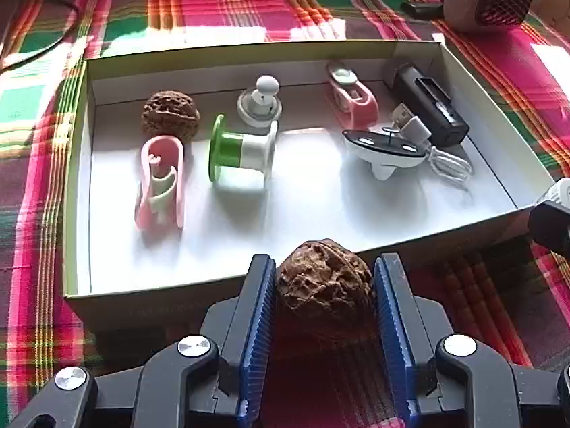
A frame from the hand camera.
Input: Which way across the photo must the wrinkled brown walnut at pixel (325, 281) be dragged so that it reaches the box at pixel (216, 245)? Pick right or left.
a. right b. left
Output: b
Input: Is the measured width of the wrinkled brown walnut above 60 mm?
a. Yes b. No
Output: b
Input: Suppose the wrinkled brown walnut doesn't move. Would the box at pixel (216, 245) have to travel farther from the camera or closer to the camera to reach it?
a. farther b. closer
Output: b
